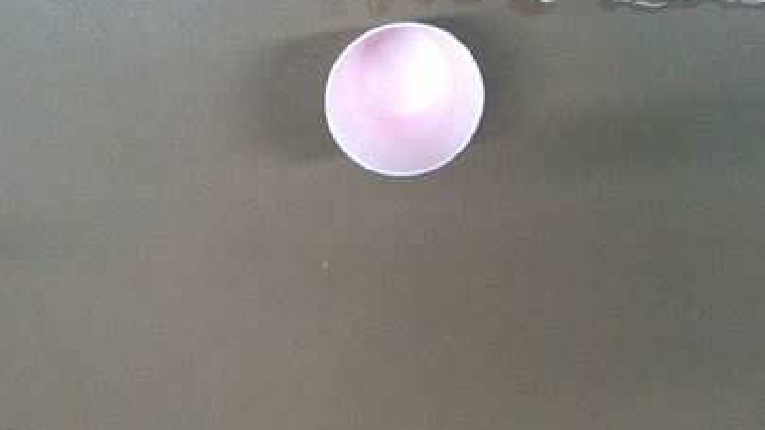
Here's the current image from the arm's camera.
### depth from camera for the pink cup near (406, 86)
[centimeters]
42.9 centimeters

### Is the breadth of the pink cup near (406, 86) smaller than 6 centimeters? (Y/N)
N

